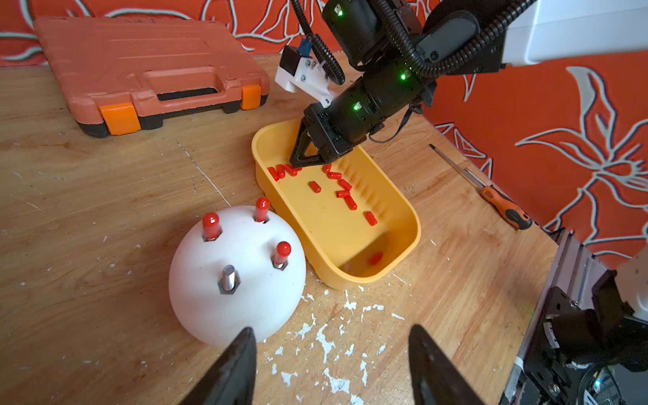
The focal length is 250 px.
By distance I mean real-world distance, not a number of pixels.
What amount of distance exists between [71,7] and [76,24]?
0.04 m

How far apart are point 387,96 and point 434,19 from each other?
7.3 cm

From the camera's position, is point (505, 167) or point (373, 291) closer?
point (373, 291)

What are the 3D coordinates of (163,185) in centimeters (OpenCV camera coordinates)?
(-20.7, -2.1, 32.5)

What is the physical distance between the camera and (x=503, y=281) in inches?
16.55

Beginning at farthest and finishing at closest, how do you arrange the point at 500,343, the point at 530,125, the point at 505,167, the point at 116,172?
the point at 505,167 → the point at 530,125 → the point at 500,343 → the point at 116,172

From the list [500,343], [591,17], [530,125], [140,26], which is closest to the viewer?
[591,17]

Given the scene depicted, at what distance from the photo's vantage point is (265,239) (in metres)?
0.20

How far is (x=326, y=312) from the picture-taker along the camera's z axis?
0.987ft

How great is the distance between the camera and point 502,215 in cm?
51.5

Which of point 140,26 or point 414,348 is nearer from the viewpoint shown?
point 414,348

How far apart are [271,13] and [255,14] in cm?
4.1

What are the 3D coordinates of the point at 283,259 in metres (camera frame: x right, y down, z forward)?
(-0.030, 0.040, 0.190)

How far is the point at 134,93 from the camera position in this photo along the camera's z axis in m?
0.32

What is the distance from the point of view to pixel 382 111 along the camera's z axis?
0.28m

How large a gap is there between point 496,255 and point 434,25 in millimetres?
405

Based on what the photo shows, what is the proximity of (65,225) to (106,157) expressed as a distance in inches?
3.72

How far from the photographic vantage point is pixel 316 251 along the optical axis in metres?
0.27

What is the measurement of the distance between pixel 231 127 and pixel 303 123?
154mm

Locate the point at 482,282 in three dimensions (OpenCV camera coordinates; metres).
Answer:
(0.265, 0.124, 0.405)

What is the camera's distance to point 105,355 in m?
0.22

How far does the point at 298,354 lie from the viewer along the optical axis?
26.8 cm

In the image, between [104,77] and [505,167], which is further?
[505,167]
